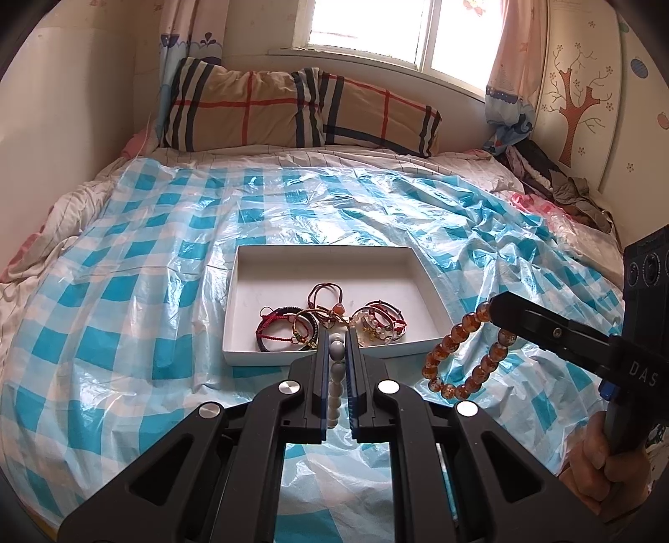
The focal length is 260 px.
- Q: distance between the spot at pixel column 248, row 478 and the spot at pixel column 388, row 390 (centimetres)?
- Taking depth into account, the spot at pixel column 248, row 478 and the spot at pixel column 388, row 390 are 5.2 cm apart.
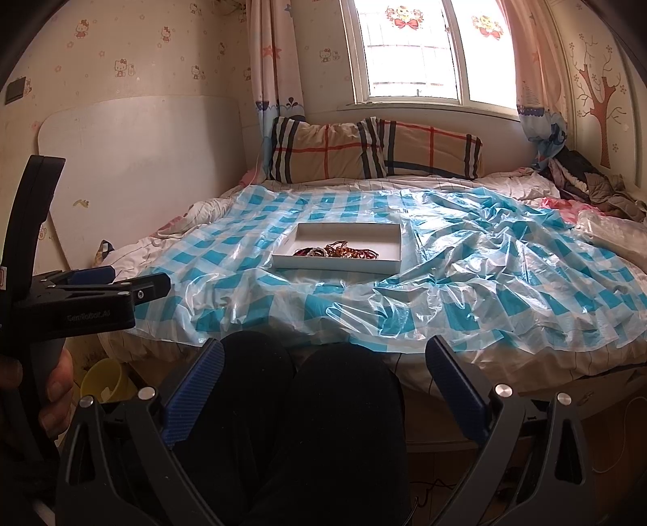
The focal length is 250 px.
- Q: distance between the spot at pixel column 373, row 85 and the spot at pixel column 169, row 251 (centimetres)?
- Taking depth into account, the spot at pixel column 373, row 85 and the spot at pixel column 169, row 251 are 156.4 cm apart.
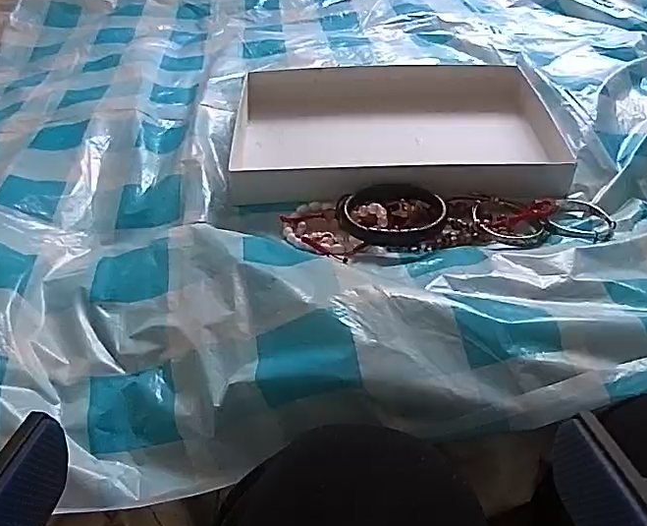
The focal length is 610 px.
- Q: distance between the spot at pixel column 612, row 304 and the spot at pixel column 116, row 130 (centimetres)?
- Taking depth into account, the spot at pixel column 612, row 304 and the spot at pixel column 116, row 130 are 47.7 cm apart.
